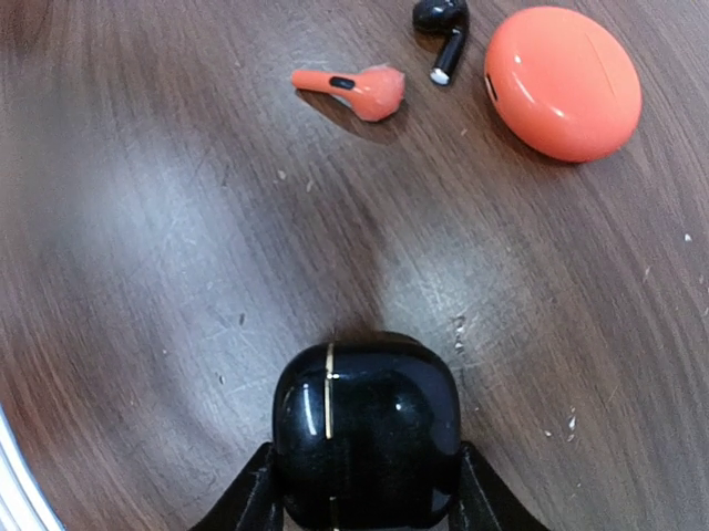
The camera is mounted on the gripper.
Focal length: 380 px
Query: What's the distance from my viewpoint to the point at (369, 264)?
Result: It's about 99 millimetres away.
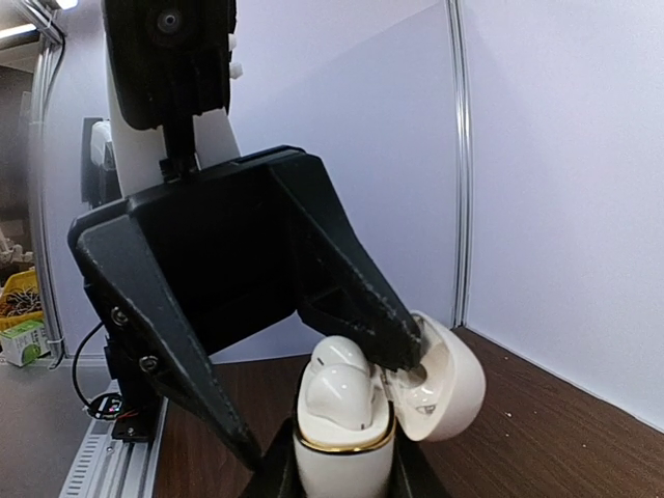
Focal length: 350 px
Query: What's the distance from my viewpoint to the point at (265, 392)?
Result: It's about 576 millimetres away.
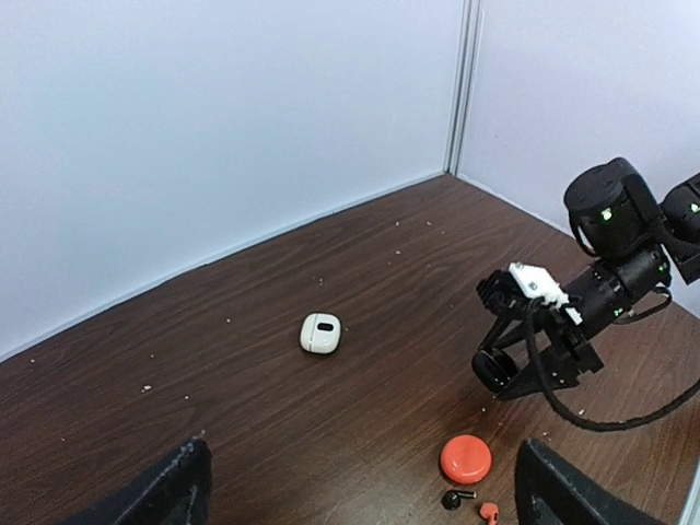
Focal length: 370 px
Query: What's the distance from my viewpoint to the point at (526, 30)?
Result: It's about 590 millimetres away.
